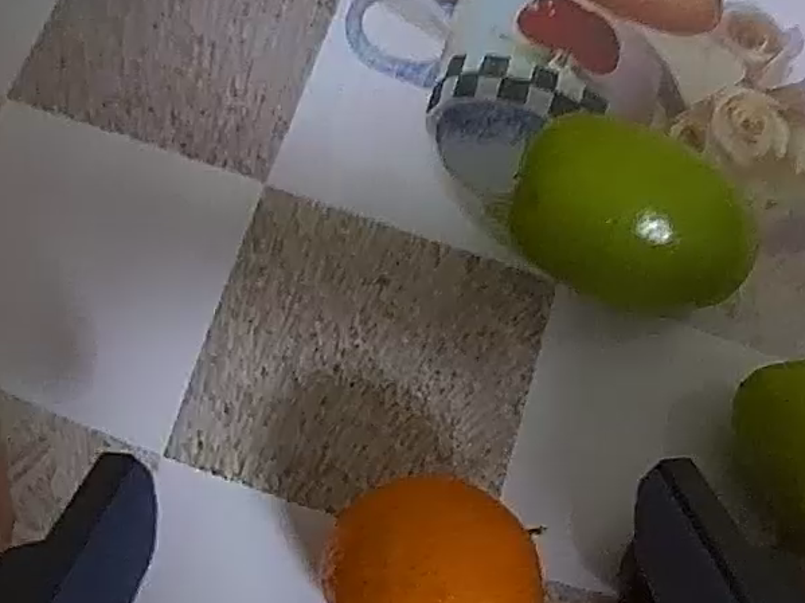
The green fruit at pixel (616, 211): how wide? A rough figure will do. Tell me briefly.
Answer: The real width of the green fruit at pixel (616, 211) is roughly 3 cm.
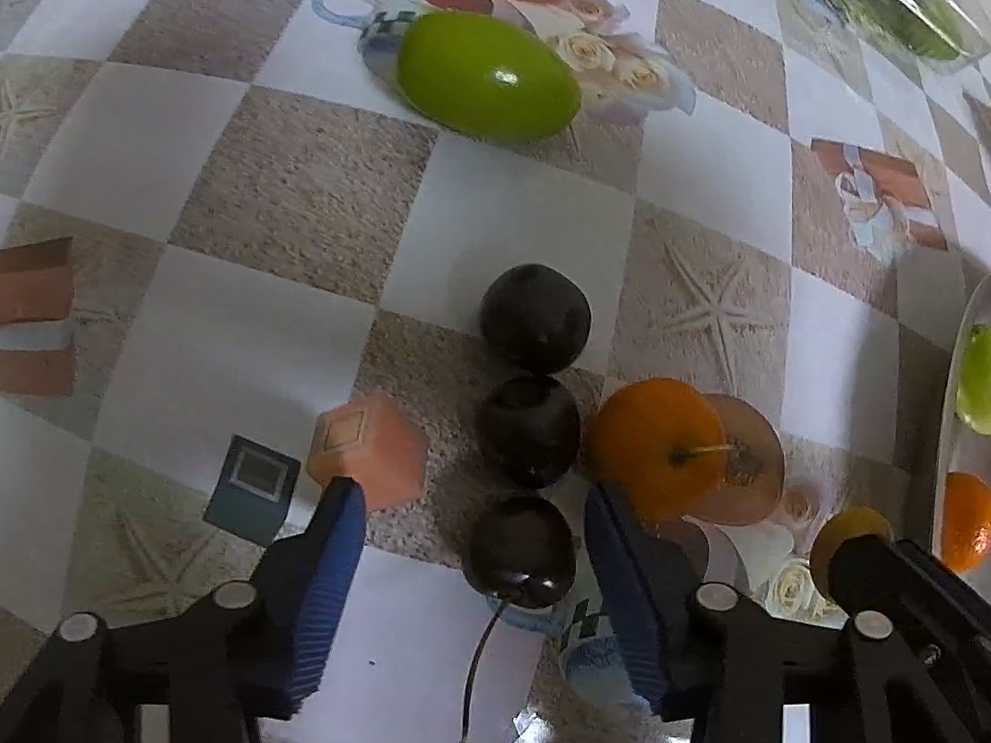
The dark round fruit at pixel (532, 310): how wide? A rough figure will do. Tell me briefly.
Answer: The real width of the dark round fruit at pixel (532, 310) is roughly 3 cm.
